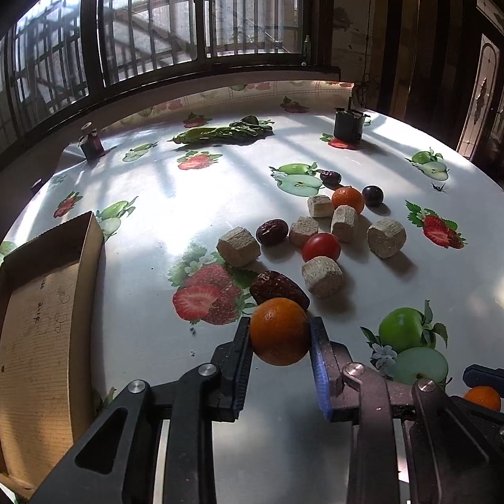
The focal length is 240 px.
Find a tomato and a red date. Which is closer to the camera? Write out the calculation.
Tomato: at (320, 247), depth ≈ 18.8 cm
Red date: at (278, 289), depth ≈ 16.7 cm
Comparison: 16.7 < 18.8
Answer: red date
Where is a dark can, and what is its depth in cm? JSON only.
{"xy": [347, 125], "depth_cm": 38.2}
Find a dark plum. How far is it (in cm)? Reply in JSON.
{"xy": [372, 195], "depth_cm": 25.5}
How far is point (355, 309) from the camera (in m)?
0.177
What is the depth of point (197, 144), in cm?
39.9
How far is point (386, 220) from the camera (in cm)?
20.6
